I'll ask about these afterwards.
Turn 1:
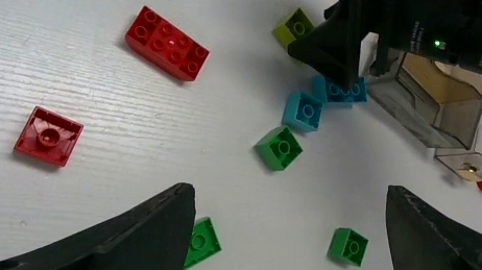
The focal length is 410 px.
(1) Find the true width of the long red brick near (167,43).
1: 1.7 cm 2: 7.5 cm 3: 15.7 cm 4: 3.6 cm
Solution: 4
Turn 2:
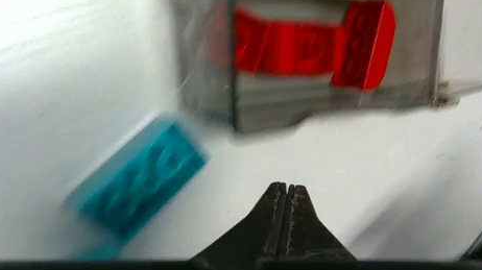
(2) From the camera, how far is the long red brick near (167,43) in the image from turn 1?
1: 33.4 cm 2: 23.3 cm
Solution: 1
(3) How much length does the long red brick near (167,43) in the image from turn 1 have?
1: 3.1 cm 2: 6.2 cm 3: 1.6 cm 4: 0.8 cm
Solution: 2
